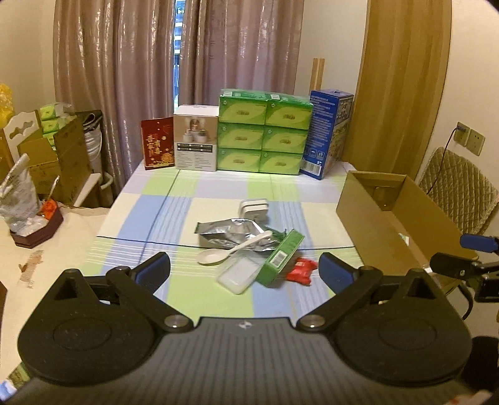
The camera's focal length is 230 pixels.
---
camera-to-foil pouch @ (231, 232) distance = 453mm.
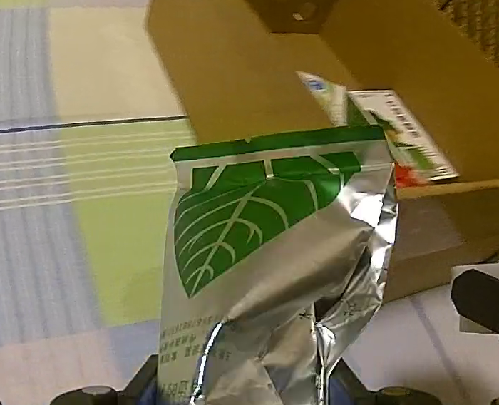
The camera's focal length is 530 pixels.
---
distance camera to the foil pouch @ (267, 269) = 130mm.
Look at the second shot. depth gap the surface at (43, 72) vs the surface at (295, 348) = 290mm.
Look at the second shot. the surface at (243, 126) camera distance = 342mm.
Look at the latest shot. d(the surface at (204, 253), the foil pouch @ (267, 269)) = 18mm.
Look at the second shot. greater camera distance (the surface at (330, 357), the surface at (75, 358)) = The surface at (75, 358).
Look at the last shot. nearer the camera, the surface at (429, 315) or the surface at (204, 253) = The surface at (204, 253).
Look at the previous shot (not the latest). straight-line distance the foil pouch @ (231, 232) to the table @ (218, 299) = 137mm.
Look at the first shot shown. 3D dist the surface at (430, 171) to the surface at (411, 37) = 582mm.
